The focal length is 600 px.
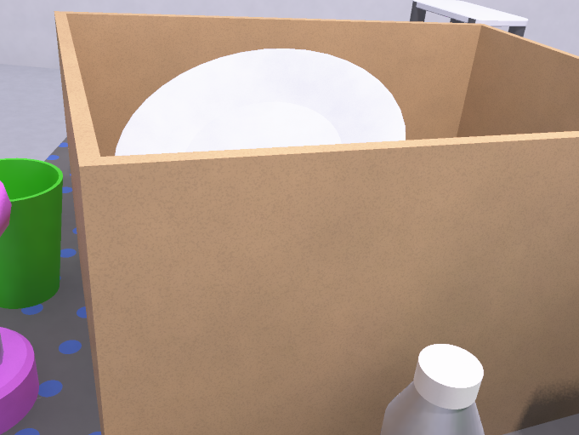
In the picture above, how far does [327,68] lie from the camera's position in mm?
455

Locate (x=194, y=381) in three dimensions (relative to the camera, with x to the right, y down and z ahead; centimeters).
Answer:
(-4.6, 7.9, 29.0)

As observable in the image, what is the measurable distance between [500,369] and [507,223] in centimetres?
11.2

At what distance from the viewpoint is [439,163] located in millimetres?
280

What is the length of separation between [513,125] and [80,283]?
0.42m

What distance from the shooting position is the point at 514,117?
0.56 meters

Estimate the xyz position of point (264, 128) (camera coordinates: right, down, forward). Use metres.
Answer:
(-0.018, -0.064, 0.441)

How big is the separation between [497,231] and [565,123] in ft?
0.79

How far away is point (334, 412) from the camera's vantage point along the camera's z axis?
1.108 feet

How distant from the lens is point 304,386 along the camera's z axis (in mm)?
319

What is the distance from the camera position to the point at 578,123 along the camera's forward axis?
0.49m

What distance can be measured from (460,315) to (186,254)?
167 mm

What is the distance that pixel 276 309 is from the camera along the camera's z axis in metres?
0.29

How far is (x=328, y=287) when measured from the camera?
29.2cm

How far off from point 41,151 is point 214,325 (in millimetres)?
2699

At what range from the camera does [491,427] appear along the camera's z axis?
1.323 feet

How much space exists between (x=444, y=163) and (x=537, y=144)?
54 mm

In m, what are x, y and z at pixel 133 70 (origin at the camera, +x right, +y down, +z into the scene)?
(-0.128, -0.121, 0.500)
